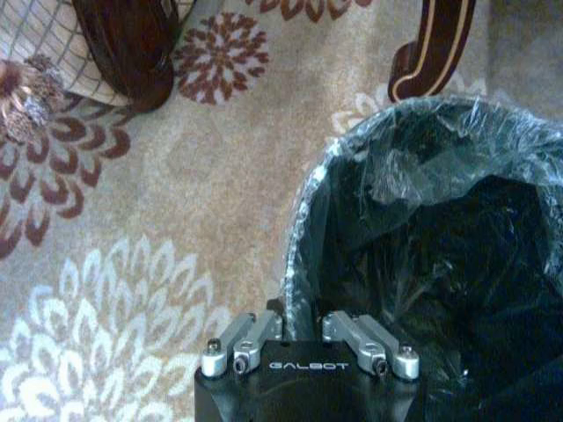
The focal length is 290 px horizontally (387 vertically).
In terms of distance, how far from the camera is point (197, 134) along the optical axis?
69.4 cm

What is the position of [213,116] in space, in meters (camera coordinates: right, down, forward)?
(-0.178, -0.183, 0.711)

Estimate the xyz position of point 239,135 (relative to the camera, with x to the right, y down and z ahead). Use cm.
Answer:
(-10.8, -14.2, 68.5)

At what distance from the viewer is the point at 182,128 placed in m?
0.704

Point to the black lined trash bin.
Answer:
[308,219]

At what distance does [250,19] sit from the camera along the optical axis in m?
0.839

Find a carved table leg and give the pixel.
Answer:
[431,43]

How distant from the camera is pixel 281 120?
27.32 inches

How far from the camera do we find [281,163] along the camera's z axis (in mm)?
653

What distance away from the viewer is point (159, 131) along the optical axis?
709 millimetres

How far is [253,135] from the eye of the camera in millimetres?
683

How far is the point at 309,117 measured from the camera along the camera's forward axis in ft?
2.267
